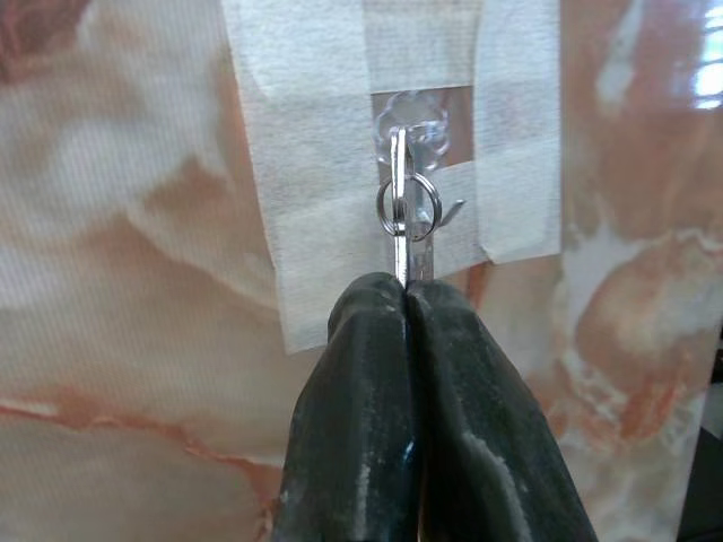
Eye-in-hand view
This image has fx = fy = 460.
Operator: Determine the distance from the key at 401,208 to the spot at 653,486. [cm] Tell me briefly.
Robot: Straight line: 21.5 cm.
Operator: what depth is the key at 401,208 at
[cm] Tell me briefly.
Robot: Approximately 11.9 cm.
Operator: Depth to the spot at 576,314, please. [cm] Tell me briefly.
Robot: 17.2 cm, roughly.
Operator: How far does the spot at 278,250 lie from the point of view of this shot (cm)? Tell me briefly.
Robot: 12.1 cm.
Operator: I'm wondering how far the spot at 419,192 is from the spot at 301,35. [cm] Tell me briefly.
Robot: Straight line: 5.0 cm.
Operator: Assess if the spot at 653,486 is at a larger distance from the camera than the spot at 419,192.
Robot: yes
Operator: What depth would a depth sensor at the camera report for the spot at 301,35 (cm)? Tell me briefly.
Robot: It's about 10.7 cm away.
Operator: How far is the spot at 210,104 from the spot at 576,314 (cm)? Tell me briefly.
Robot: Straight line: 14.6 cm.
